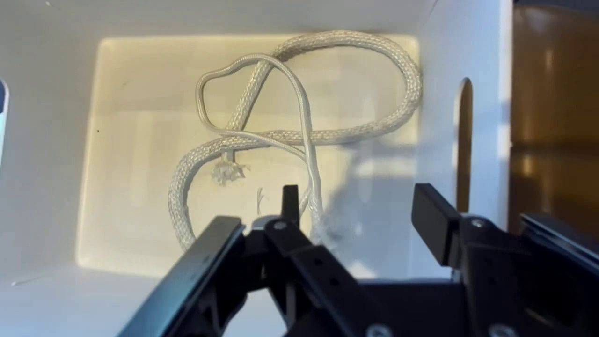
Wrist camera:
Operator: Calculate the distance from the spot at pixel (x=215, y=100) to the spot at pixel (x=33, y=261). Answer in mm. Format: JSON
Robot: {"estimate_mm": 235}
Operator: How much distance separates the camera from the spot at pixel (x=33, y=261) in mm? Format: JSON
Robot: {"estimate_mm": 330}
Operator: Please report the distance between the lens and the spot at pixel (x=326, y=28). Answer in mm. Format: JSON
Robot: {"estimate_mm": 353}
